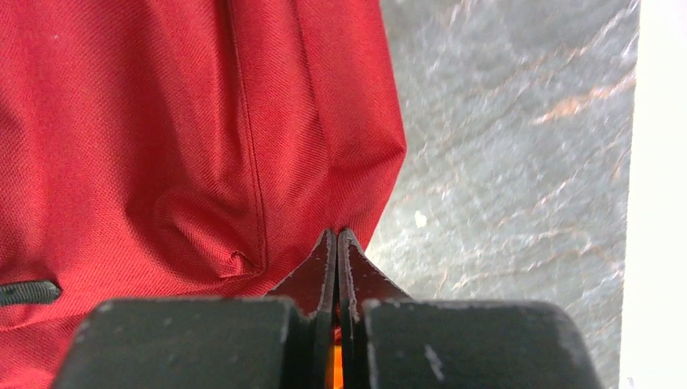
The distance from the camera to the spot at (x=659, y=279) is 0.261 meters.
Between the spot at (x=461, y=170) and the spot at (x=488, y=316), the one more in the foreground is the spot at (x=488, y=316).
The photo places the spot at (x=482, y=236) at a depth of 0.233 meters.
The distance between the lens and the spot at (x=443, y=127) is 0.210 meters.
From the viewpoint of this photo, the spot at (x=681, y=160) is 0.237 meters away.
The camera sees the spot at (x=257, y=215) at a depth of 0.192 meters.
